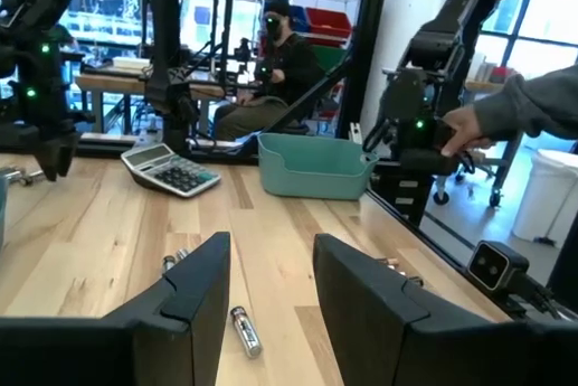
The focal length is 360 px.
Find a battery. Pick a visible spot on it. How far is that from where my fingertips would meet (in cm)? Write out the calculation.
Where the fingertips would meet: at (276, 253), depth ≈ 11.0 cm
Battery: at (245, 330), depth ≈ 30.9 cm
Forward = object depth − fingertip depth = 30.9 − 11.0 = 19.9 cm
Right of the fingertips ≈ -0.8 cm
Down from the fingertips ≈ 10.1 cm
Straight-line distance = √(forward² + right² + down²) = √(19.9² + (-0.8)² + 10.1²) = 22.3 cm
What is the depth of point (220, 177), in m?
0.650
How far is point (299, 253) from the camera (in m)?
0.453
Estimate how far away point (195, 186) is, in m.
0.600
